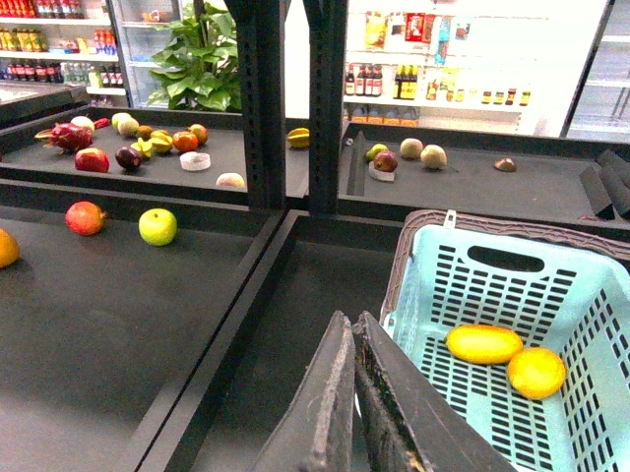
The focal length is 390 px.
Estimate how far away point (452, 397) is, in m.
0.546
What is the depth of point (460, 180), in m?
1.266
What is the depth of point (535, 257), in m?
0.553
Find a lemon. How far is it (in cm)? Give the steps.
Pixel: (536, 371)
Endpoints: (518, 390), (554, 354)
Apparent span = √((554 - 518)² + (390 - 354)²) = 51 px
Physical span ≈ 7.3 cm
Distance = focal length · physical span / apparent span = 390 · 7.3 / 51 = 55.8 cm
